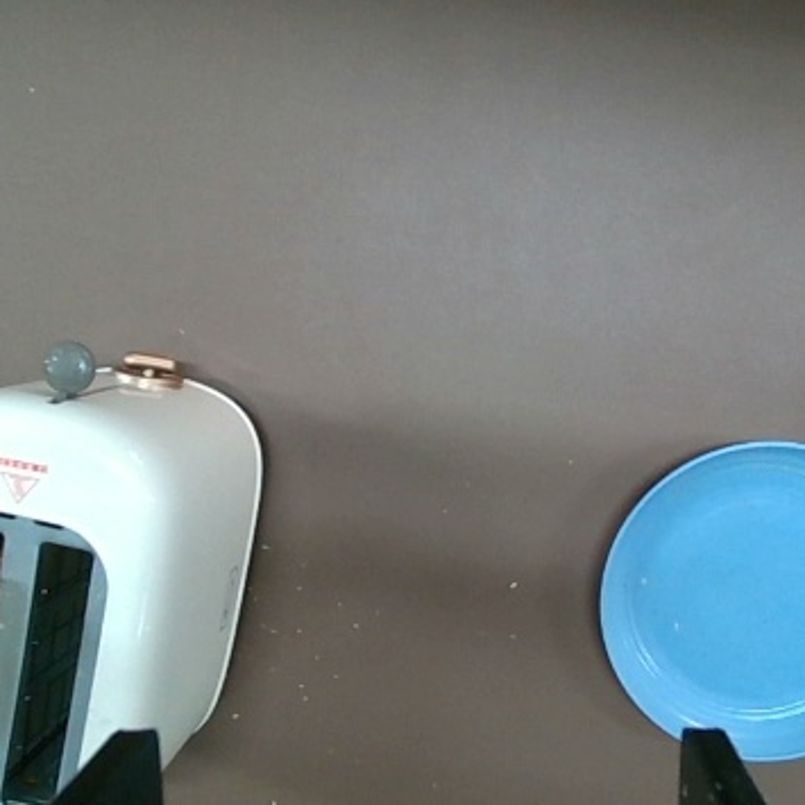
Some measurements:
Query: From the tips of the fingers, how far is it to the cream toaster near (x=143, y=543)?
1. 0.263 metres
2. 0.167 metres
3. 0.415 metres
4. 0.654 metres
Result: 1
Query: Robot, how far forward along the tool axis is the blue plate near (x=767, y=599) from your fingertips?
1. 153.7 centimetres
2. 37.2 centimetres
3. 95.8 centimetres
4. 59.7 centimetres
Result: 2
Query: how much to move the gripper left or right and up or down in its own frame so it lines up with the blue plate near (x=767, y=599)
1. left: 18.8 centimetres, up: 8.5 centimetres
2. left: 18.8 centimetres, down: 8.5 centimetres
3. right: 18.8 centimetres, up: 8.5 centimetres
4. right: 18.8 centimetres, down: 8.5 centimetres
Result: 4
